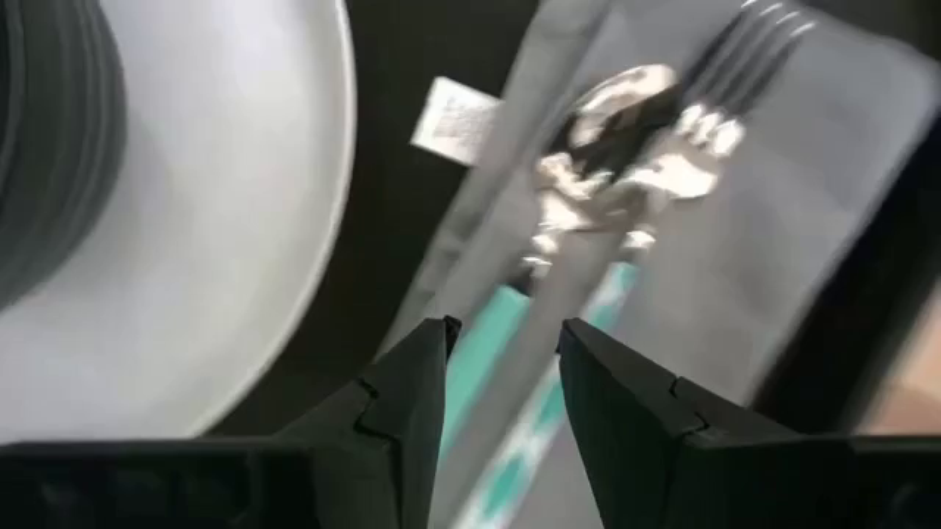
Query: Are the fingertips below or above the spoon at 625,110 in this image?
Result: below
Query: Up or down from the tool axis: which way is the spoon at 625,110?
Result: up
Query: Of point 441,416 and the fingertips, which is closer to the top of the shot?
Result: the fingertips
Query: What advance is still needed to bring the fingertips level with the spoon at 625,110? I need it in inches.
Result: approximately 3.2 in
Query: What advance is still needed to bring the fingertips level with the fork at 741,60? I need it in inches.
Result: approximately 3.7 in
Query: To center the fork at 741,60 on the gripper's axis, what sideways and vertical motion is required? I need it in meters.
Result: right 0.089 m, then up 0.065 m
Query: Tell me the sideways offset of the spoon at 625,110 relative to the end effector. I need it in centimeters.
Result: right 4.5 cm
